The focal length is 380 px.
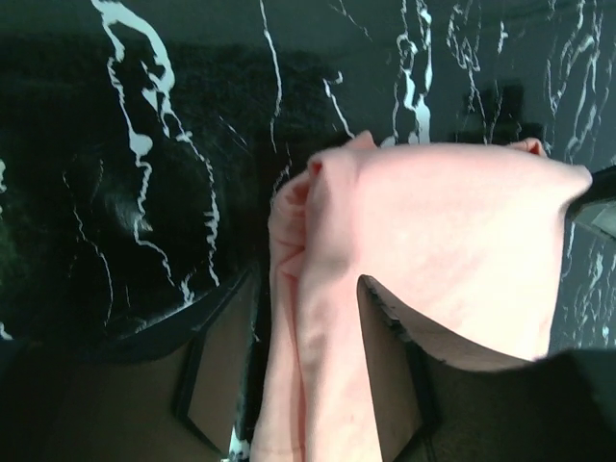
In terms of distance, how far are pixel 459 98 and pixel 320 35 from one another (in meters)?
0.100

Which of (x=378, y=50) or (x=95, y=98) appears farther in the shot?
(x=378, y=50)

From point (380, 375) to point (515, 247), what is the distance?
158mm

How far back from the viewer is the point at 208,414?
0.279 ft

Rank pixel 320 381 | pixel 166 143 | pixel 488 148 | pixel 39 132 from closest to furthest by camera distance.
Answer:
1. pixel 39 132
2. pixel 166 143
3. pixel 320 381
4. pixel 488 148

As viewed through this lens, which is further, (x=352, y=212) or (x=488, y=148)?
(x=488, y=148)

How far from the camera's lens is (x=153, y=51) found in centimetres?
11.9

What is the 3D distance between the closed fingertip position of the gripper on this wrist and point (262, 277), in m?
0.024

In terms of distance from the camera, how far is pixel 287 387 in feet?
0.545

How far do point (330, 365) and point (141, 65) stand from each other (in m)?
0.133

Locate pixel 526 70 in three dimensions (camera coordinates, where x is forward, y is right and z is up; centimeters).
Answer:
(24.3, 14.2, 10.7)

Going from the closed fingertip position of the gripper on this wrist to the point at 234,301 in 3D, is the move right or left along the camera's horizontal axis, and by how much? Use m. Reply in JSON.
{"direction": "left", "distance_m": 0.020}

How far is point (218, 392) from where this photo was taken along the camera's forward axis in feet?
0.307

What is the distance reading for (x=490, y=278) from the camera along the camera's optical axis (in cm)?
21.7

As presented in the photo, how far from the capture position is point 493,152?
7.22 inches

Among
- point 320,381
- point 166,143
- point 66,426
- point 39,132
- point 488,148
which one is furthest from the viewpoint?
point 488,148

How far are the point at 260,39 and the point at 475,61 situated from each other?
0.451ft

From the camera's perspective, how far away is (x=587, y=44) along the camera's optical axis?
0.282 m

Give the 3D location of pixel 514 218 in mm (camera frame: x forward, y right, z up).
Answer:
(209, 115, 9)

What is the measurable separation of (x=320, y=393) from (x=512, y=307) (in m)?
0.151

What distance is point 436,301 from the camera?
0.197 meters

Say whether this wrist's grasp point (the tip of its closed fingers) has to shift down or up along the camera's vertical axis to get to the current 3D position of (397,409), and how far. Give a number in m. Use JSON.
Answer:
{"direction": "down", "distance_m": 0.021}

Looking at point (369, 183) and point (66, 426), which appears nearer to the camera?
point (66, 426)

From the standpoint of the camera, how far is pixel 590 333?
1.513 ft

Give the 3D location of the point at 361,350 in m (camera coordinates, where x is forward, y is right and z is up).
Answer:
(0.174, 0.024, -0.054)

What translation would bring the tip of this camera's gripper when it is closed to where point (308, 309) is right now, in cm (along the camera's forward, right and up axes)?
(0.2, 0.2, -1.1)
